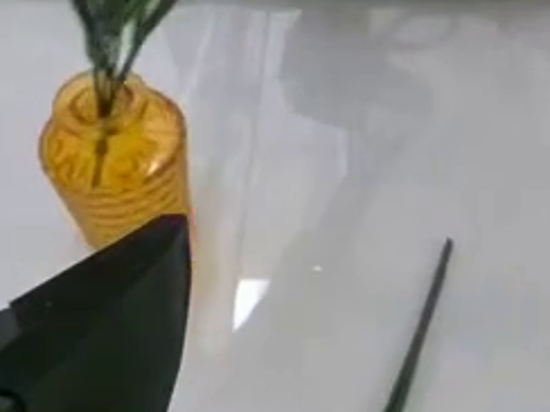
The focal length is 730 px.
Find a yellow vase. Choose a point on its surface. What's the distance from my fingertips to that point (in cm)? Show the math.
Where the fingertips would meet: at (377, 261), depth ≈ 11.0 cm
Yellow vase: at (116, 158), depth ≈ 34.4 cm
Ahead = object depth − fingertip depth = 34.4 − 11.0 = 23.4 cm
Right of the fingertips ≈ -10.2 cm
Down from the fingertips ≈ -0.7 cm
Straight-line distance = √(ahead² + right² + down²) = √(23.4² + (-10.2)² + (-0.7)²) = 25.5 cm
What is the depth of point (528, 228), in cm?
41.4
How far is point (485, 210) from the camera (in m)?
0.423
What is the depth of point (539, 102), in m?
0.479
